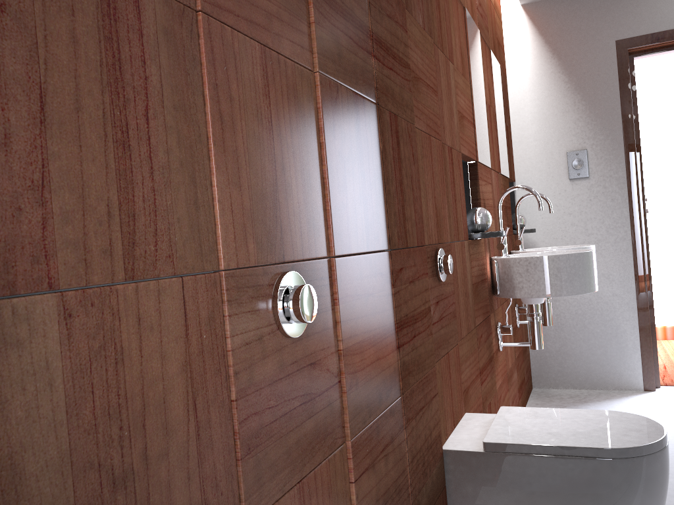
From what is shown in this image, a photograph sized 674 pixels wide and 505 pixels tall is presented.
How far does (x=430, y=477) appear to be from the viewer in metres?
1.25

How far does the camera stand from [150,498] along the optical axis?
0.58m

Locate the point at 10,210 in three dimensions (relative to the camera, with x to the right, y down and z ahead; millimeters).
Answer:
(-259, -33, 462)

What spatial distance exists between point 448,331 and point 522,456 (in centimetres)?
29

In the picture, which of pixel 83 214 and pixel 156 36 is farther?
pixel 156 36

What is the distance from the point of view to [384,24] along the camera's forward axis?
4.10 feet

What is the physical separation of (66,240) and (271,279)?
1.12 feet

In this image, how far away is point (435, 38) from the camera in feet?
3.96

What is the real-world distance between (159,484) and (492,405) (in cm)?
78

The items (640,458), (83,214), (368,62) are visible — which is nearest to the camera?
(83,214)

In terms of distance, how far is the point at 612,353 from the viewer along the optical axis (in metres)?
1.10

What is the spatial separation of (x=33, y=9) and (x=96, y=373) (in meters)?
0.32

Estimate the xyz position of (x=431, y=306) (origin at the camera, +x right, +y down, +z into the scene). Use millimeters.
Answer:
(200, 115, 1236)

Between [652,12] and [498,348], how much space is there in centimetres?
68

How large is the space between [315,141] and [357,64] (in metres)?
0.28

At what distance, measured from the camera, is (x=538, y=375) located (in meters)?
1.15

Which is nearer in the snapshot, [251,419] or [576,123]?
[251,419]

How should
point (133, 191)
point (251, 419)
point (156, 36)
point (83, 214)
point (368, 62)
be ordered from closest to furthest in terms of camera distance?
point (83, 214)
point (133, 191)
point (156, 36)
point (251, 419)
point (368, 62)

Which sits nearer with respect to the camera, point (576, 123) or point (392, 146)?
point (576, 123)

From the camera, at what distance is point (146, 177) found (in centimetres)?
61

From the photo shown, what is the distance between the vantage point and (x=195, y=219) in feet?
2.22

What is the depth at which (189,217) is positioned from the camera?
0.67 metres

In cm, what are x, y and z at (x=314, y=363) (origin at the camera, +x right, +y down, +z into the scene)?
(-3, 18, 92)
